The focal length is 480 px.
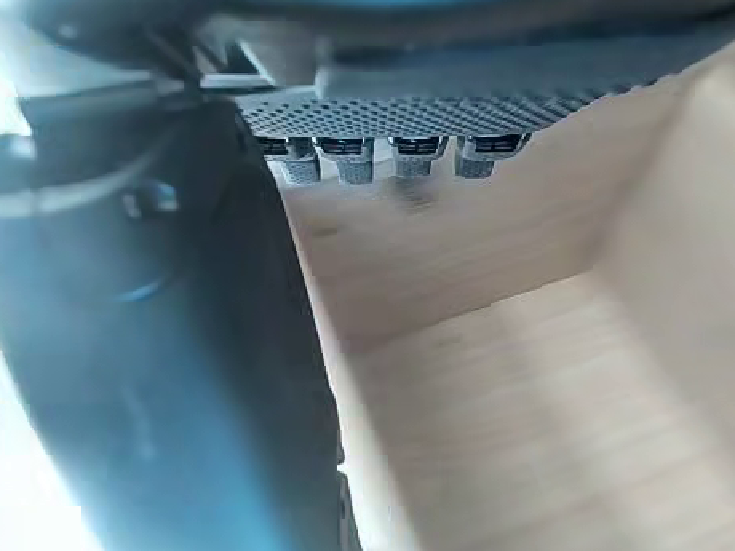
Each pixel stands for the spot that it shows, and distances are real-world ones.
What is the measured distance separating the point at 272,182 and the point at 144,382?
28 millimetres

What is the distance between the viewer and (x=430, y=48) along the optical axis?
0.053 meters

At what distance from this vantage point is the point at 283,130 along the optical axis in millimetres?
78

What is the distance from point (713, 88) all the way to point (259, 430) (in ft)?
1.563

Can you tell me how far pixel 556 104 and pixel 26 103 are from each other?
6.3 cm

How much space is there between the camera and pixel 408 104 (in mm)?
68

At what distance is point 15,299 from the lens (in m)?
0.049

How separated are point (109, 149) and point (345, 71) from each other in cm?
2.7

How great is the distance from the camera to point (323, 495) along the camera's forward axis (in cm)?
7.2

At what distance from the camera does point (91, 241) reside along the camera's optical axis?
48 mm

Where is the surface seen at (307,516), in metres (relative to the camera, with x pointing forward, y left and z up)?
(0.070, 0.009, -0.034)

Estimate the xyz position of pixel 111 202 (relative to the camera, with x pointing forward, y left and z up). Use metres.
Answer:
(0.047, 0.024, 0.007)

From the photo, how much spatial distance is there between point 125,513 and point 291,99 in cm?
5.6

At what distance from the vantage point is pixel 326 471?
0.073 m

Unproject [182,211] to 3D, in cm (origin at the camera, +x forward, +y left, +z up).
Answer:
(5.0, 1.8, 0.6)

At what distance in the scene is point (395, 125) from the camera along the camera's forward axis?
78 mm

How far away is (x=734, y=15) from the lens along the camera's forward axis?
50 mm

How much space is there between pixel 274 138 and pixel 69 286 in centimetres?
4.8
